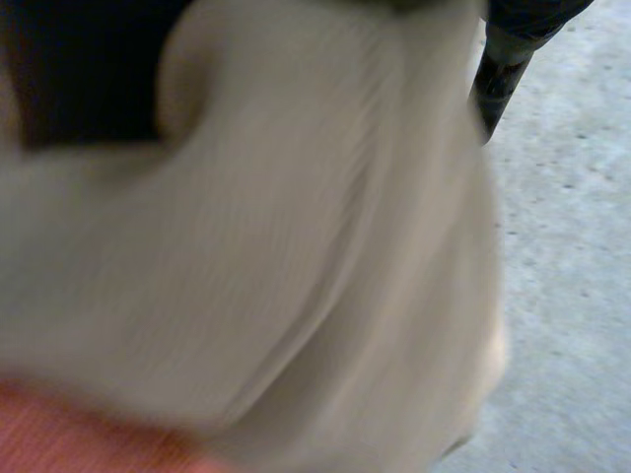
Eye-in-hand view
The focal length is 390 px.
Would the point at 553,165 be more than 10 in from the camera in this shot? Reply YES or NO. YES
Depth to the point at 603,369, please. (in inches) 19.1
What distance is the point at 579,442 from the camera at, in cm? 47.9
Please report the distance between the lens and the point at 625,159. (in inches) 20.4
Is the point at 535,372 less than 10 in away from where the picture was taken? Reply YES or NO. NO
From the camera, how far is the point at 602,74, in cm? 53.6
